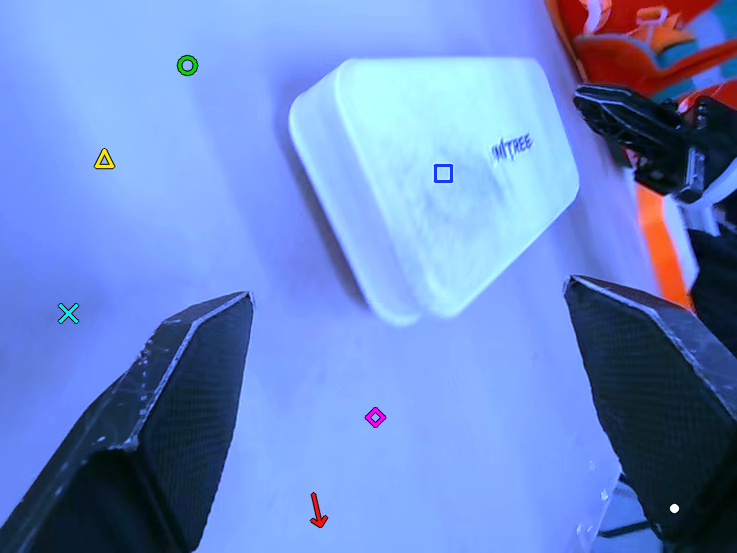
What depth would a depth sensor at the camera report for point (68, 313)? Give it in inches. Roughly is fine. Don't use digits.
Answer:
four inches
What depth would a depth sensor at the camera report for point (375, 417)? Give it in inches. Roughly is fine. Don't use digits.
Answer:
six inches
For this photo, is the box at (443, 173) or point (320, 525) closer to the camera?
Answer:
point (320, 525)
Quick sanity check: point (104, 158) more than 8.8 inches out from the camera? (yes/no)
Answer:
no
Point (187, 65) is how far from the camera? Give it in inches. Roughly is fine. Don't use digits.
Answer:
five inches
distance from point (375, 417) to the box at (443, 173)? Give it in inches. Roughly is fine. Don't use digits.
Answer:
three inches
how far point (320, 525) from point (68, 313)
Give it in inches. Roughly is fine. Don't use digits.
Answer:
three inches
